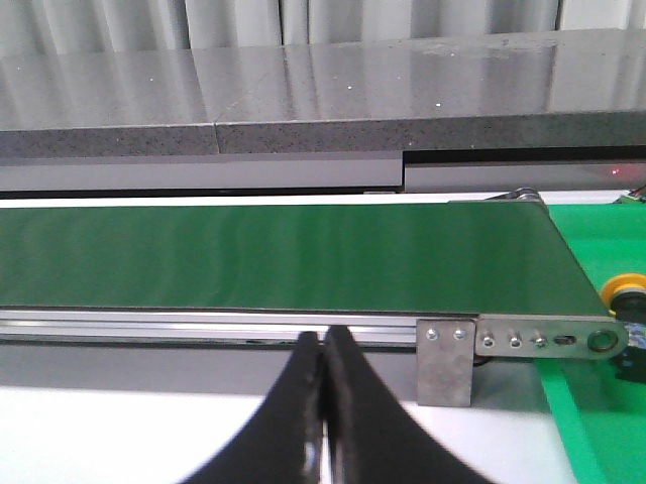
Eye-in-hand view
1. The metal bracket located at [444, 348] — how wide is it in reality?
I'd estimate 3.3 centimeters.
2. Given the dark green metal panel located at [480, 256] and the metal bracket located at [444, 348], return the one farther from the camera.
The dark green metal panel lies farther out.
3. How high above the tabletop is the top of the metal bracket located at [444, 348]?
Its top is 6.6 centimeters up.
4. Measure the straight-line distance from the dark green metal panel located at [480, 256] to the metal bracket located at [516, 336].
My estimate is 7.3 centimeters.
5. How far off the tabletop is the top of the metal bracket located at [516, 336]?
Its top is 7.2 centimeters up.
